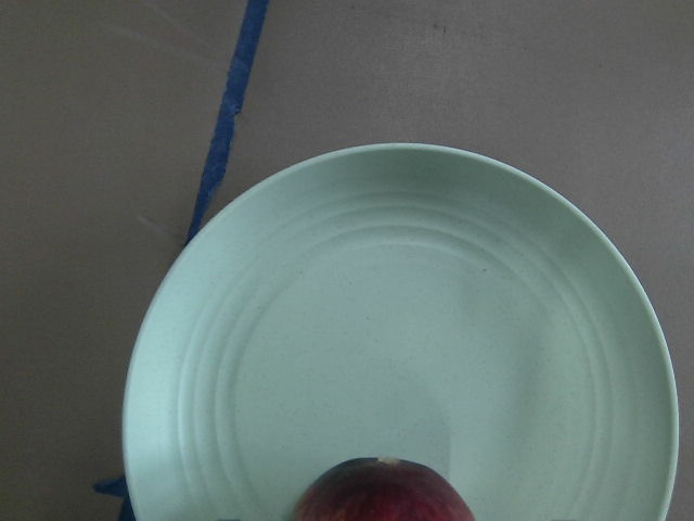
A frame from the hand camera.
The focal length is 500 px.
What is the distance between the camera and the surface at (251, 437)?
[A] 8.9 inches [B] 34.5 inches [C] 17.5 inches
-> [A]
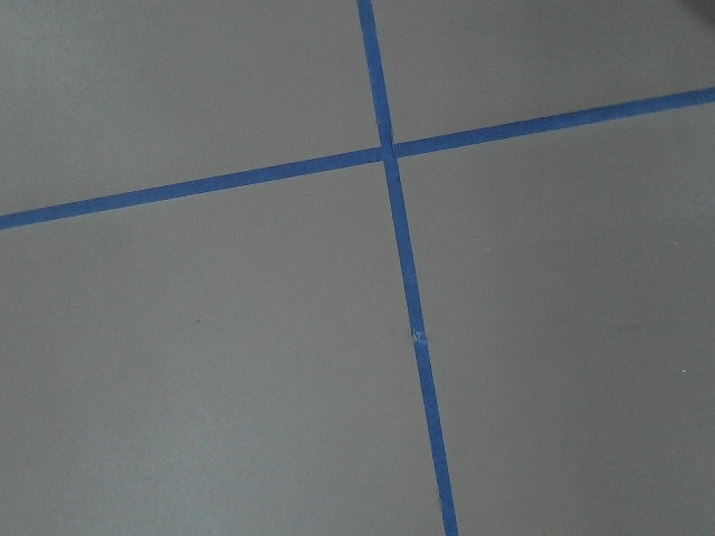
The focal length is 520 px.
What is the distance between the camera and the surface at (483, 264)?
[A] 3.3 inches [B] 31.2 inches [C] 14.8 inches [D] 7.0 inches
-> [C]
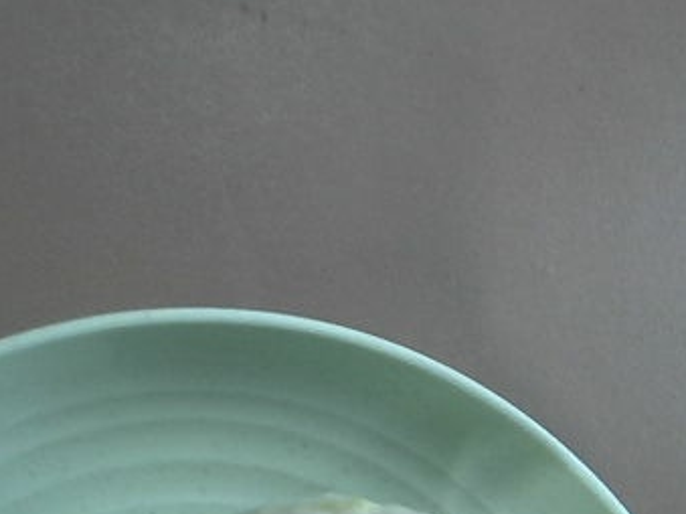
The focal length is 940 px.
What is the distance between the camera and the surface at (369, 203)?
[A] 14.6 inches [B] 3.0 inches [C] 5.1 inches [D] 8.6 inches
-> [D]
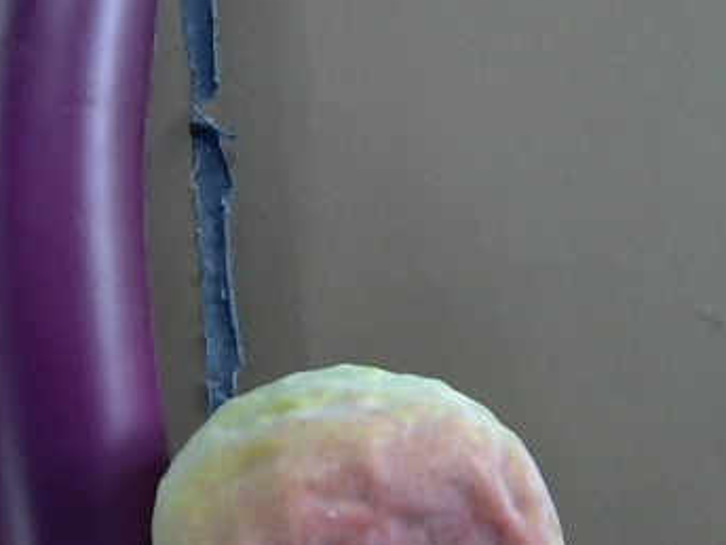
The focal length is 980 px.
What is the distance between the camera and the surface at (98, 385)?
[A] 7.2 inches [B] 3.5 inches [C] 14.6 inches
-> [A]
